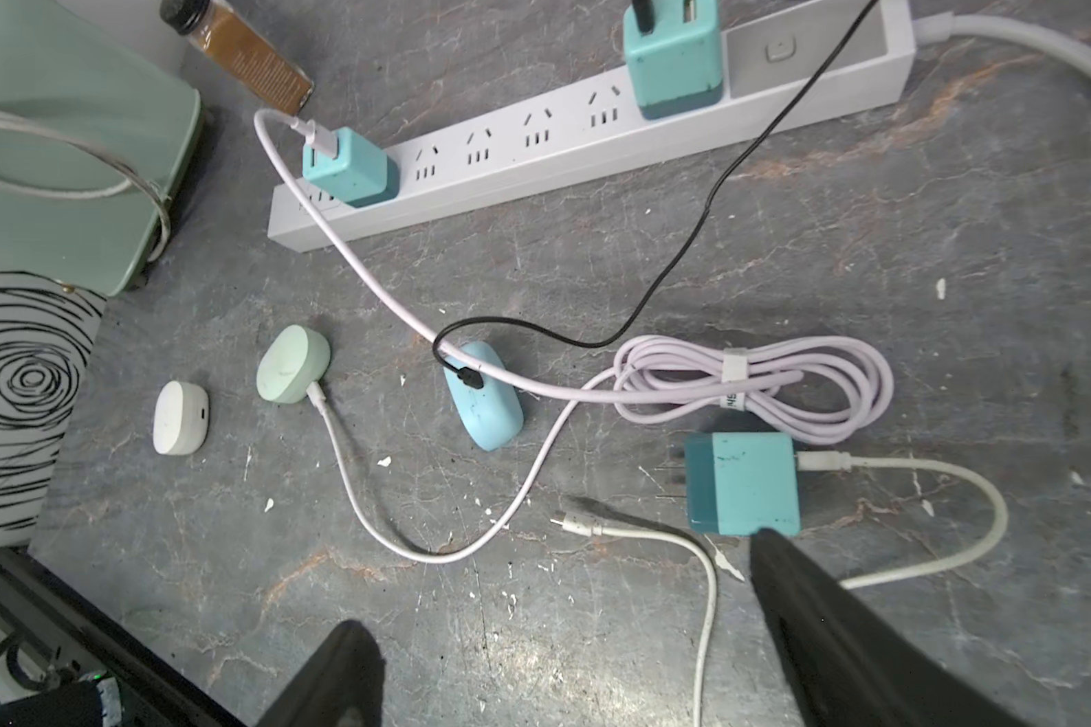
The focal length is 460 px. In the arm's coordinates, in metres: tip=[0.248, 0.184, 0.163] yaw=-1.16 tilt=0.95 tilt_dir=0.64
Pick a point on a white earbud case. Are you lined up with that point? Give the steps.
White earbud case: at (180, 416)
Where the gripper would land if lowered vertically: (652, 621)
Error right in the image ≈ -0.386 m
Error up in the image ≈ 0.139 m
Image right, in the arm's axes = (cos(yaw), sin(yaw)) = (cos(-1.16), sin(-1.16)) = (0.399, -0.917)
Image up, in the arm's axes = (-sin(yaw), cos(yaw)) = (0.917, 0.399)
Move = error right × image right + error up × image up = -0.386 × (0.399, -0.917) + 0.139 × (0.917, 0.399) = (-0.027, 0.409) m
Goal = tip + move = (0.248, 0.184) + (-0.027, 0.409) = (0.221, 0.593) m
Length of the move = √((-0.027)² + 0.409²) = 0.410 m
Lined up (within 0.02 m)? 0.410 ≥ 0.02, so no
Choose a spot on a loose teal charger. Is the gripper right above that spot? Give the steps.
Loose teal charger: at (741, 484)
Where the gripper would land if lowered vertically: (652, 621)
Error right in the image ≈ 0.049 m
Error up in the image ≈ 0.053 m
Image right, in the arm's axes = (cos(yaw), sin(yaw)) = (cos(-1.16), sin(-1.16)) = (0.399, -0.917)
Image up, in the arm's axes = (-sin(yaw), cos(yaw)) = (0.917, 0.399)
Move = error right × image right + error up × image up = 0.049 × (0.399, -0.917) + 0.053 × (0.917, 0.399) = (0.068, -0.024) m
Goal = tip + move = (0.248, 0.184) + (0.068, -0.024) = (0.316, 0.160) m
Length of the move = √(0.068² + (-0.024)²) = 0.072 m
Lined up (within 0.02 m)? 0.072 ≥ 0.02, so no
